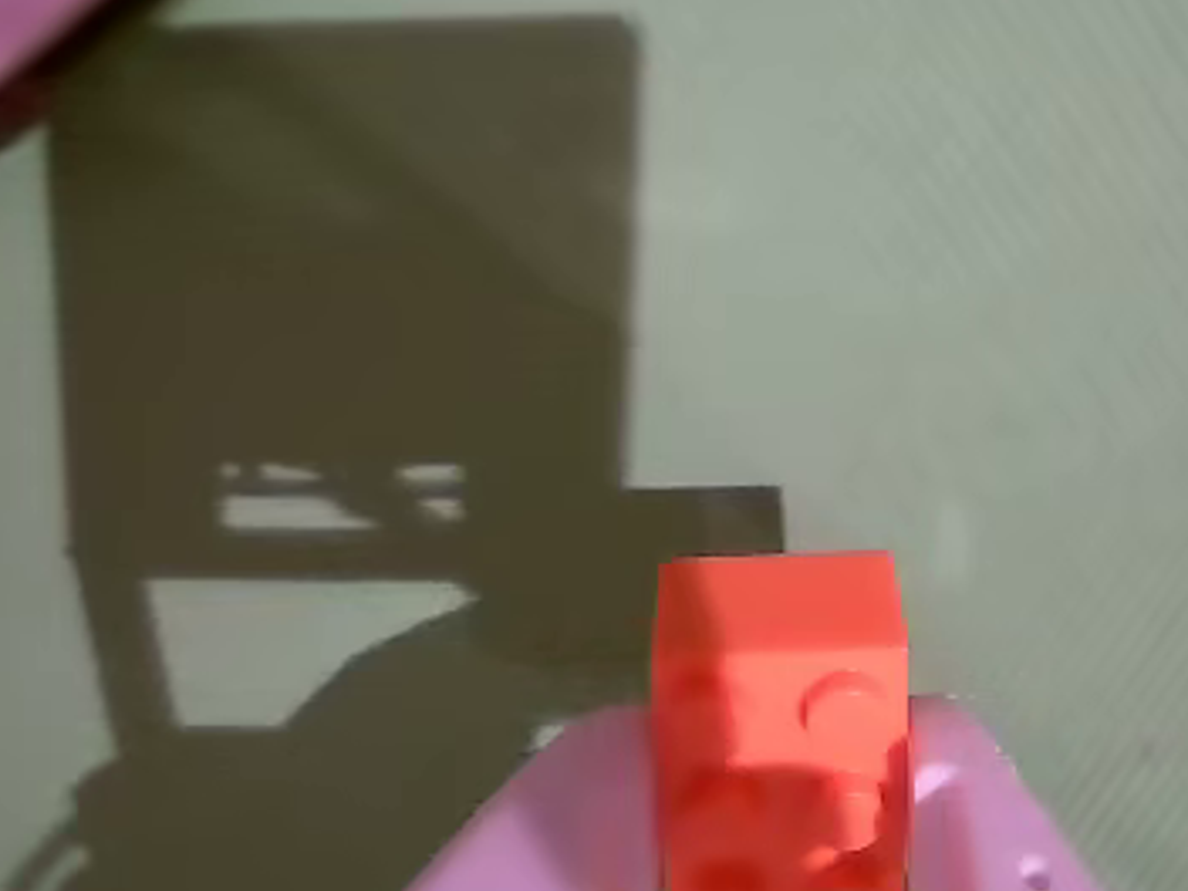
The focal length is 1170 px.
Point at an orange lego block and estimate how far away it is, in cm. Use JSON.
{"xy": [777, 646], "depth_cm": 9.9}
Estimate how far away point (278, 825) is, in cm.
14.0
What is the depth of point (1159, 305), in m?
0.120
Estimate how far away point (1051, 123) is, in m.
0.119
